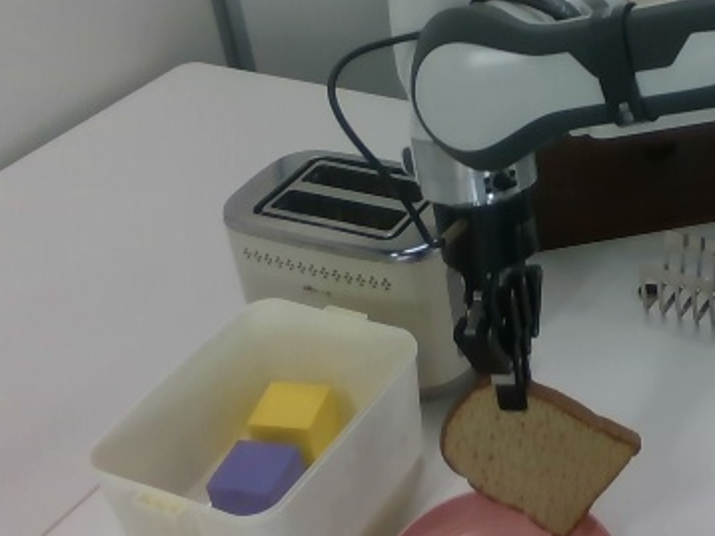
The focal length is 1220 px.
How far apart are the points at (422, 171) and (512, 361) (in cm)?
16.4
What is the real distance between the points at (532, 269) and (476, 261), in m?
0.10
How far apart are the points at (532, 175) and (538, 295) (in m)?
0.13
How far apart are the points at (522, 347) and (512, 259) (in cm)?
9.5
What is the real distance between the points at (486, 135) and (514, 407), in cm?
29.5
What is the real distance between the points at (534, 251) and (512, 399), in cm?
12.2
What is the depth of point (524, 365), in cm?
94.7
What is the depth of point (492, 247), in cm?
87.3
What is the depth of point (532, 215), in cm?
89.0
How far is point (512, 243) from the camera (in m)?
0.88
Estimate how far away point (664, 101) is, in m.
0.67
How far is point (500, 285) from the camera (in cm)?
89.9
